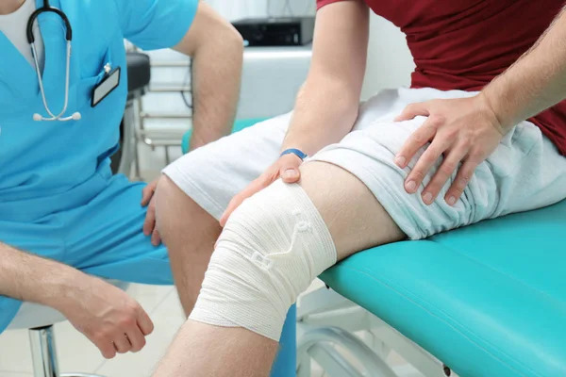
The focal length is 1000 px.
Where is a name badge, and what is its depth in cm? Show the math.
Pixel: (106, 85)
Edges: (91, 106), (118, 67)
Span in pixels = √((118 − 91)² + (106 − 67)²) = 47 px
Actual span ≈ 7.5 cm
Distance from the camera = focal length × actual span ÷ span in pixels = 1000 × 7.5 ÷ 47 = 159.6 cm
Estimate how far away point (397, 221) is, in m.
1.146
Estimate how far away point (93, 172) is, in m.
1.620
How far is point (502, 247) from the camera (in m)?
1.131
